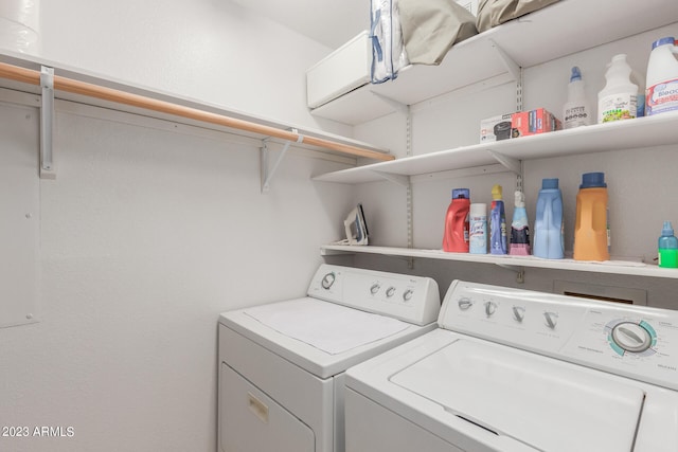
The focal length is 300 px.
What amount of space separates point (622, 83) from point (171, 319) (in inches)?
80.1

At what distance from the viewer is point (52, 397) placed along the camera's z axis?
3.94 ft

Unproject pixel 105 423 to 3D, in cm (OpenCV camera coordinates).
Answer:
(-100, 85, 130)

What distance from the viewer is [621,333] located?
93 centimetres

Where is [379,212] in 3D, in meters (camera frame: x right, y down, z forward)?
(0.28, -0.09, 2.07)

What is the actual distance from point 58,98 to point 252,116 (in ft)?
2.44

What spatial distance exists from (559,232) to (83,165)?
1.94 metres

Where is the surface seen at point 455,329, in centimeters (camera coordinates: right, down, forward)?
(49, 44, 128)

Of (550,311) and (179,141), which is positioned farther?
(179,141)

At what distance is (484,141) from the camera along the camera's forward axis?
1.32 m

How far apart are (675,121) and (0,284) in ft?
7.39

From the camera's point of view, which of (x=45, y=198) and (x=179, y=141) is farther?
(x=179, y=141)

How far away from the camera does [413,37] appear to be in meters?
1.36

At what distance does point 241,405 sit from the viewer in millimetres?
1388

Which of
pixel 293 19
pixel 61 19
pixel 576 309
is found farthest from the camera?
pixel 293 19

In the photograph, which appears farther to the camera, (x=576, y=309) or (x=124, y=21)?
(x=124, y=21)

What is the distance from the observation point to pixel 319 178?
1990mm

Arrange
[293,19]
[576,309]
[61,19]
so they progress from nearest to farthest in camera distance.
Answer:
[576,309] → [61,19] → [293,19]

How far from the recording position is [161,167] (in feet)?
4.79

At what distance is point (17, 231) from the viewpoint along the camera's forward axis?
1.14 metres

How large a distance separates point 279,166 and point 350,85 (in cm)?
62

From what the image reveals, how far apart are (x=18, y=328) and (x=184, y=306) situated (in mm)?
574

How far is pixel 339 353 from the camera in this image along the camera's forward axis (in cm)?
109
